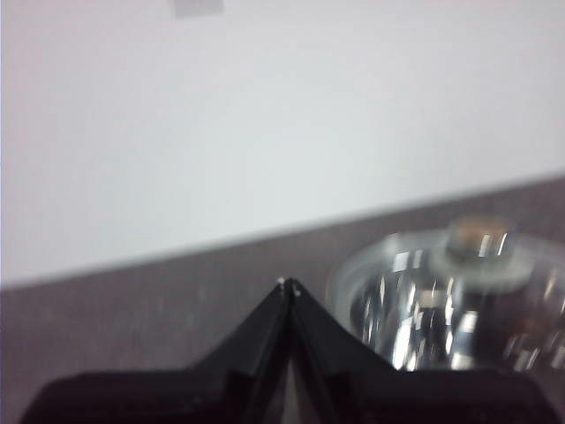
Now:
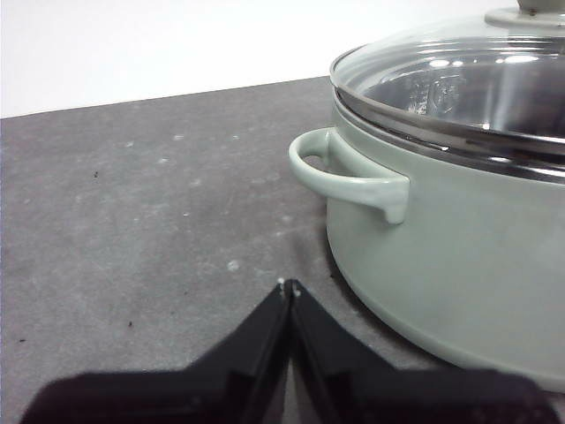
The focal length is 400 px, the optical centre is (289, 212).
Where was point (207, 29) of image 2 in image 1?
[224, 195]
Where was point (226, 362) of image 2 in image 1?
on the gripper
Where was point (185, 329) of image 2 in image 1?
out of view
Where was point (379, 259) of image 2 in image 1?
out of view
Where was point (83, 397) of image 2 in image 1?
on the gripper
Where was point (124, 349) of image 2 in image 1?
out of view
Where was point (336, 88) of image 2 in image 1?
hidden
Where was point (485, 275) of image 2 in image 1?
out of view
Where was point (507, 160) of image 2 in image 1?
hidden
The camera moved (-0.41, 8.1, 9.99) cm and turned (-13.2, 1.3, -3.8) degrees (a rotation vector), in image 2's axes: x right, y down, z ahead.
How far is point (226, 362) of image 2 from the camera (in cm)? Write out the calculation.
In image 1: it moves with the camera, so can't triangulate
Estimated depth ≈ 8.2 cm
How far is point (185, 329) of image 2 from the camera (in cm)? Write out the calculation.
In image 1: out of view, so can't triangulate
Estimated depth ≈ 27.8 cm
